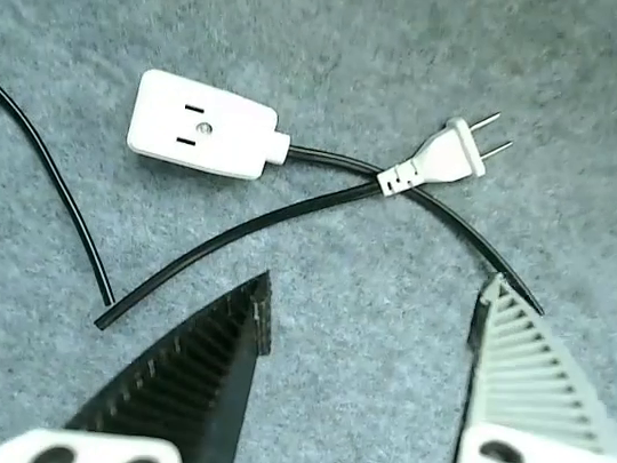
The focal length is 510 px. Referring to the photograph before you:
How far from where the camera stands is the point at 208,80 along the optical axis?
19.2 cm

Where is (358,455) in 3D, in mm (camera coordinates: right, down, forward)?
(23, 105, 246)

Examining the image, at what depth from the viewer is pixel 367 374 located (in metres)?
0.232

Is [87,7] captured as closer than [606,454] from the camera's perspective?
No

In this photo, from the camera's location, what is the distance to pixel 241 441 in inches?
9.48

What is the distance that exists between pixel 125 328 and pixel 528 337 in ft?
0.555

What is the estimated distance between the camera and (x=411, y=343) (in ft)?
0.748

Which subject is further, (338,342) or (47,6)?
(338,342)

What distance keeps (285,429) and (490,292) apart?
15.0 centimetres

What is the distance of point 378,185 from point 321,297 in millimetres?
54

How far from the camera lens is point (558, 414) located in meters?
0.086

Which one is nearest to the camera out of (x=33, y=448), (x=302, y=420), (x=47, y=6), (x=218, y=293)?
(x=33, y=448)

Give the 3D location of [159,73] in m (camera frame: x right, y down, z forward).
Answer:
(-0.049, -0.052, 0.169)

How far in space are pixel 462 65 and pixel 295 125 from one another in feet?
0.220

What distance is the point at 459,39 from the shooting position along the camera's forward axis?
7.61 inches

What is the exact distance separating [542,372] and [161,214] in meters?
0.154

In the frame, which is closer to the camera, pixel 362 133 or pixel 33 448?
pixel 33 448

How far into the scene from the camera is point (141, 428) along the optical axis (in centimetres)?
8.2

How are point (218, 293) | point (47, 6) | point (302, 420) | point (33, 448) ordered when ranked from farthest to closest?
point (302, 420), point (218, 293), point (47, 6), point (33, 448)

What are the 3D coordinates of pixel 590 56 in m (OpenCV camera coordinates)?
(0.107, -0.066, 0.197)

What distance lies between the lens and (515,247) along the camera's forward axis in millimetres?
217

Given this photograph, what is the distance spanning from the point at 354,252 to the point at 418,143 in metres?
0.051

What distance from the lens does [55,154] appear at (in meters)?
0.198
